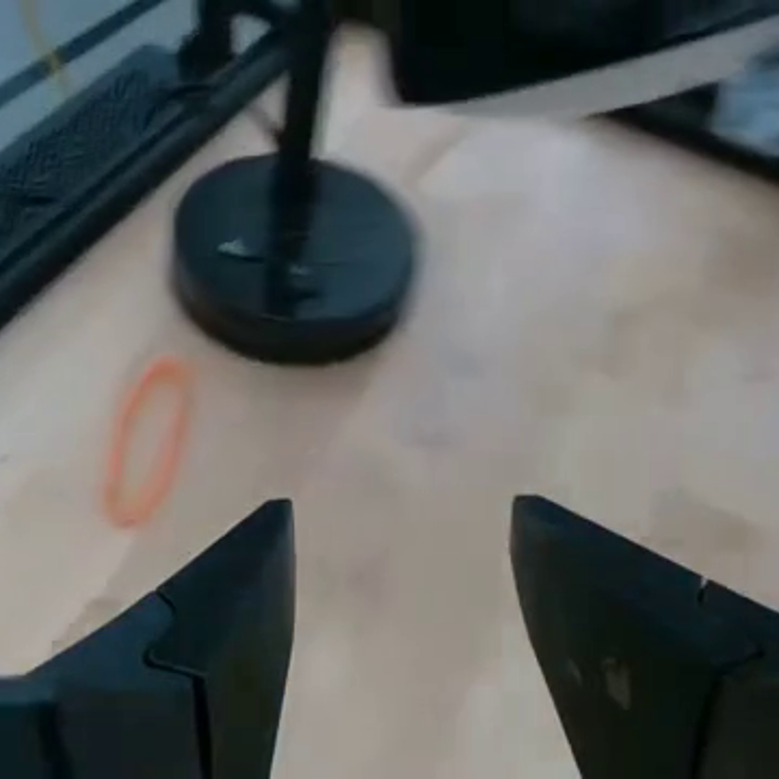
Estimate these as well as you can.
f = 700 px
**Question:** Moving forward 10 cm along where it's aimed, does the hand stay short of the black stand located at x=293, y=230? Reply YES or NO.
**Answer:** YES.

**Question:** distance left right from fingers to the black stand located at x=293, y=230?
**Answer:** 3.1 cm left.

